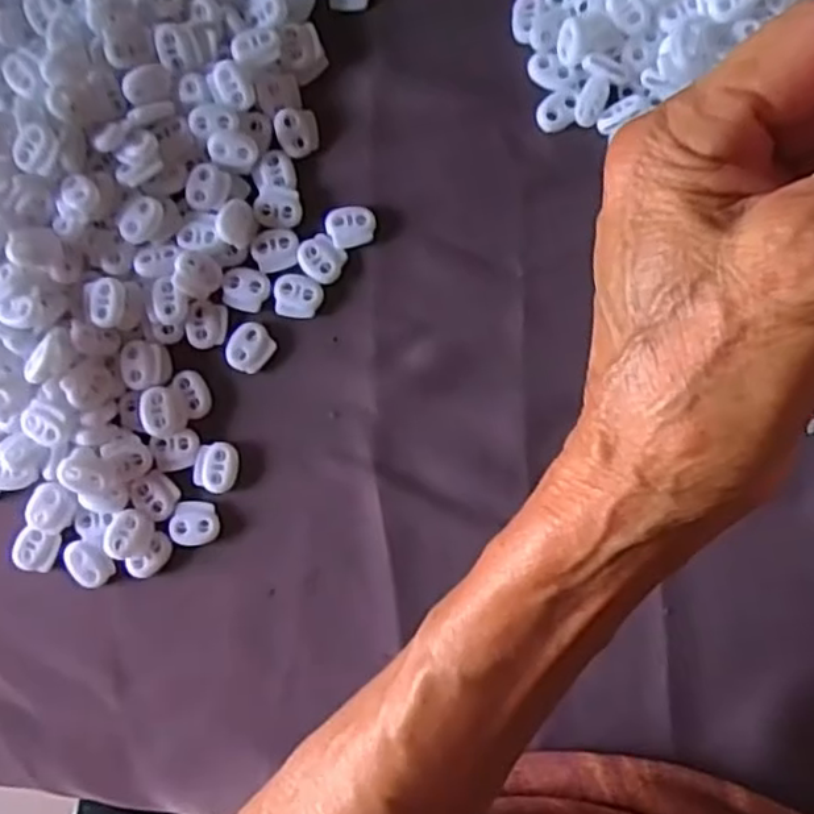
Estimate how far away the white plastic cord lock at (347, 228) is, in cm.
37.4
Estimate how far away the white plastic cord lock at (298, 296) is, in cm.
37.4
